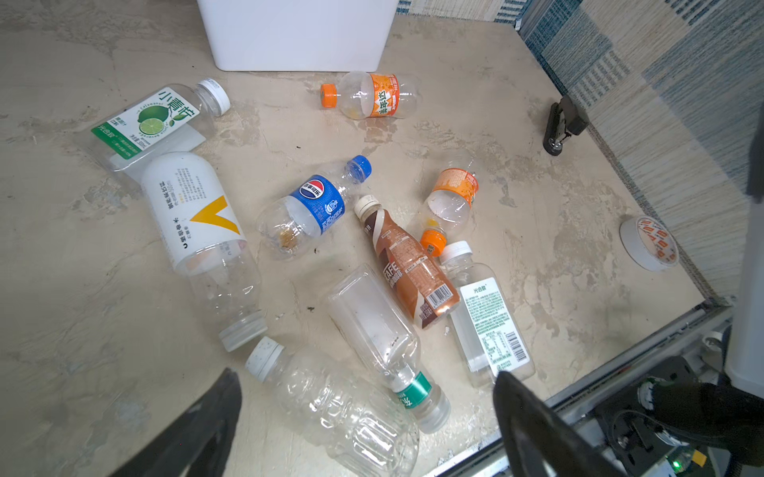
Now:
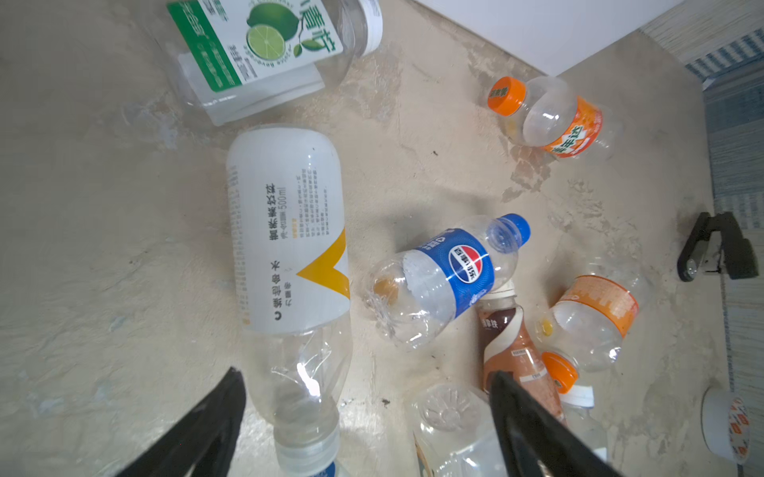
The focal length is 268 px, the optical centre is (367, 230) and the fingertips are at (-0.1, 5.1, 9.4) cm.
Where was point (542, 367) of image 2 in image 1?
[404, 235]
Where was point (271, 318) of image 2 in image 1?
[182, 248]
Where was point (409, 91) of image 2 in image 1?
[267, 120]
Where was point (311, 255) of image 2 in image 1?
[196, 209]
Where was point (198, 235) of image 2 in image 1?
[146, 247]
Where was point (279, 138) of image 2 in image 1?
[160, 160]
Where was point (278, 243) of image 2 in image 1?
[174, 209]
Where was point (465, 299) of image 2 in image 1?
[318, 209]
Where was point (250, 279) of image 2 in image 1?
[166, 235]
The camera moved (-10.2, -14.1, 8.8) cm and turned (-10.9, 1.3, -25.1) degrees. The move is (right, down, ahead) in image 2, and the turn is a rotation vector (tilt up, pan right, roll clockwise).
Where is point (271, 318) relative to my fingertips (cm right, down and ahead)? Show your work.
Same point in image 1: (182, 248)
Lens distortion: small
With the camera's turn undone = (182, 248) rotated by (10.9, -1.3, 25.1) degrees = (188, 112)
Disparity in y = 112 − 318 = -206 px
Pixels from centre = 112 − 230 = -118 px
Depth = (focal length × move down − pixels from centre × move ahead) ÷ disparity = (268 × (-14.1) − (-118) × 8.8) ÷ (-206) = (-3778.8 − (-1038.4)) ÷ (-206) = -2740.4 ÷ (-206) = 13.3 cm
Right of the camera ≈ -4.7 cm
Down from the camera ≈ 4.1 cm
From the fingertips = (right, down, depth) − fingertips = (-4.7, 4.1, 13.3) − (-0.1, 5.1, 9.4) = (-4.6, -1.0, 3.9) cm
Between the fingers? no
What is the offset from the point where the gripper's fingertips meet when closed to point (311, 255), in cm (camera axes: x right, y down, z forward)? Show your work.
Same point in image 1: (196, 209)
Lens distortion: small
With the camera's turn undone = (196, 209) rotated by (10.9, -1.3, 25.1) degrees = (215, 78)
Disparity in y = 78 − 255 = -177 px
Pixels from centre = 78 − 230 = -152 px
Depth = (focal length × move down − pixels from centre × move ahead) ÷ disparity = (268 × (-14.1) − (-152) × 8.8) ÷ (-177) = (-3778.8 − (-1337.6)) ÷ (-177) = -2441.2 ÷ (-177) = 13.8 cm
Right of the camera = (x − centre x) × depth ÷ focal length = (311 − 367) × 13.8 ÷ 268 = -2.9 cm
Down from the camera = (y − centre y) × depth ÷ focal length = (255 − 230) × 13.8 ÷ 268 = 1.3 cm
From the fingertips = (right, down, depth) − fingertips = (-2.9, 1.3, 13.8) − (-0.1, 5.1, 9.4) = (-2.8, -3.8, 4.4) cm
Between the fingers? no
